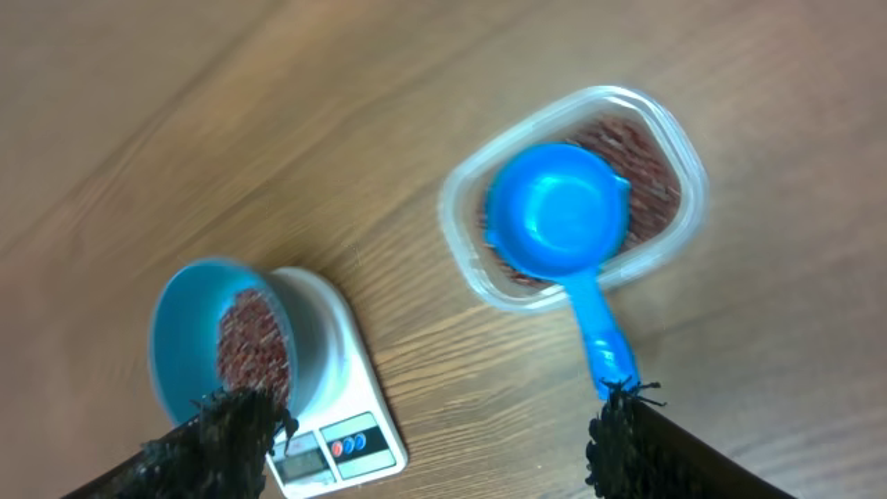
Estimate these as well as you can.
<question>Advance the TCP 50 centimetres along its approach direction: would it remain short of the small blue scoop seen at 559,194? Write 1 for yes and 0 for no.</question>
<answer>0</answer>
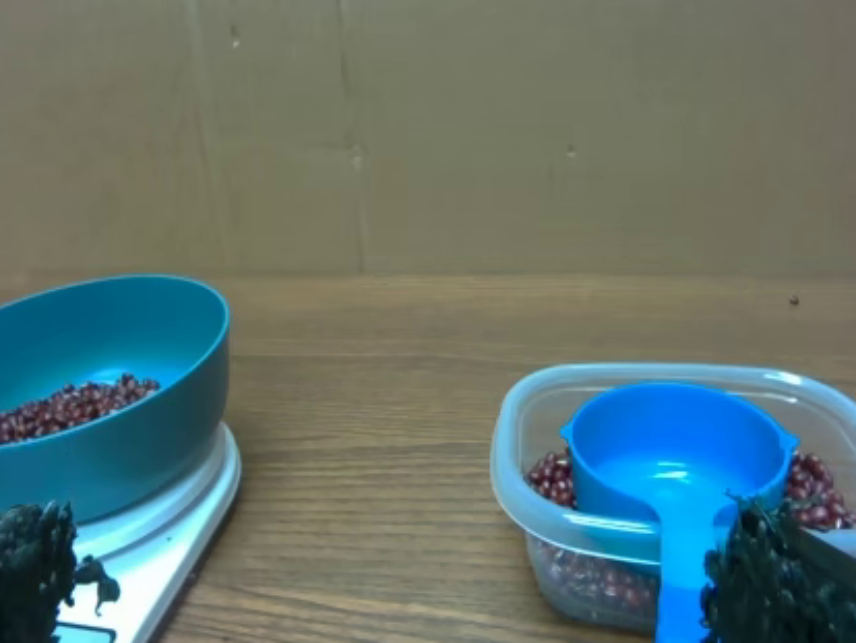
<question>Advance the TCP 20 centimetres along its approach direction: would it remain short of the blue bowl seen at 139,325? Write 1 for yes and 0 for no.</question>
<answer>1</answer>
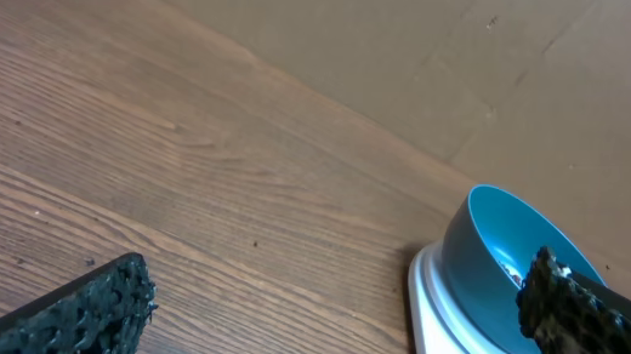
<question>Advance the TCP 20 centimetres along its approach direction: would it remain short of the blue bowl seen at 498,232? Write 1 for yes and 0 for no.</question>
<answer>1</answer>
